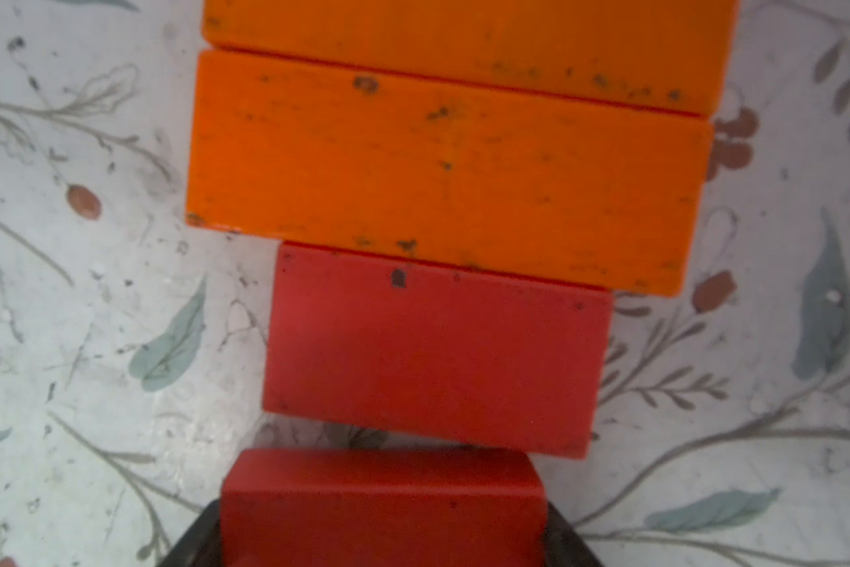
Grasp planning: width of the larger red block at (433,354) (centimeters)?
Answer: 2.9 centimeters
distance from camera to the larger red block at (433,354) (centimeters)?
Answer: 8.0 centimeters
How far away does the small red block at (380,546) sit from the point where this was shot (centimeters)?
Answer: 8.2 centimeters
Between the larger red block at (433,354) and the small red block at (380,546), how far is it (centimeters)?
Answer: 3.5 centimeters
